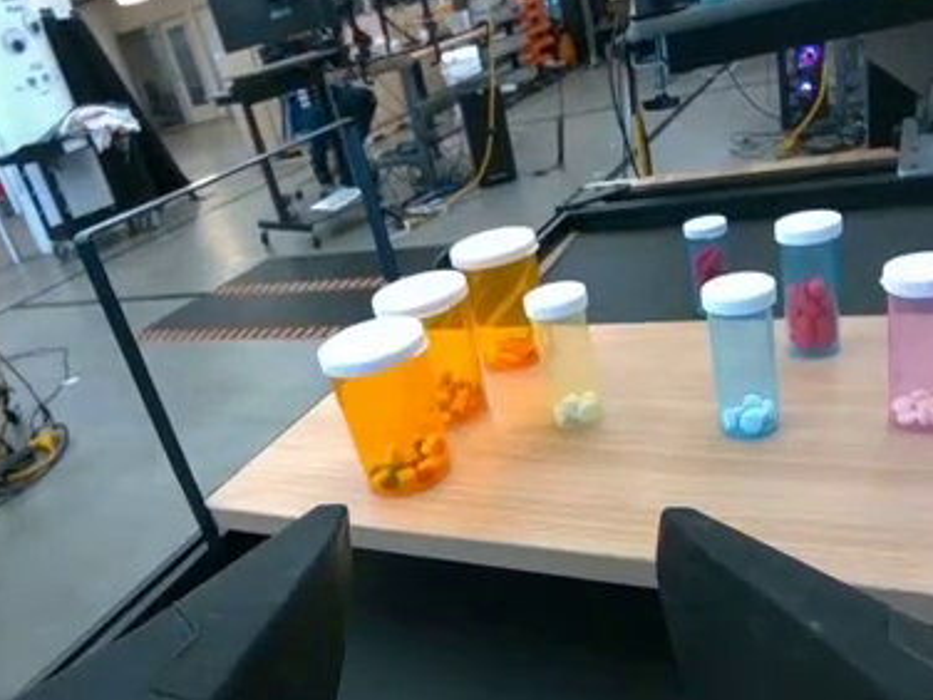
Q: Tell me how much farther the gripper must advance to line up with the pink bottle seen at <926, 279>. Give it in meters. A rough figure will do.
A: 0.17 m
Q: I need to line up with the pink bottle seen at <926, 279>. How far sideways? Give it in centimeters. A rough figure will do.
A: 15 cm to the right
